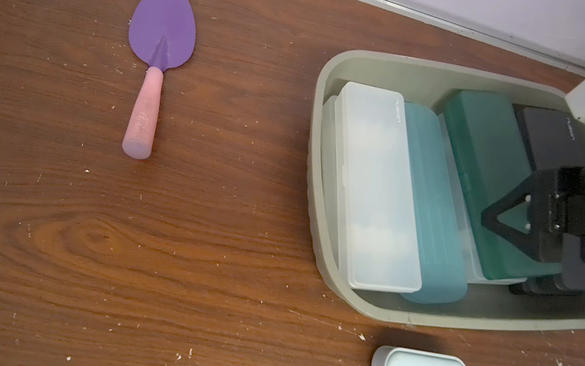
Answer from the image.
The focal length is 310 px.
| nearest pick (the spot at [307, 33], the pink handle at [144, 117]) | the pink handle at [144, 117] |
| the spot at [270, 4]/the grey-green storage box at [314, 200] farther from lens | the spot at [270, 4] |
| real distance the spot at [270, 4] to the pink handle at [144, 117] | 250 mm |
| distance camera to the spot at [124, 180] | 290 mm |
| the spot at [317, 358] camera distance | 293 mm |
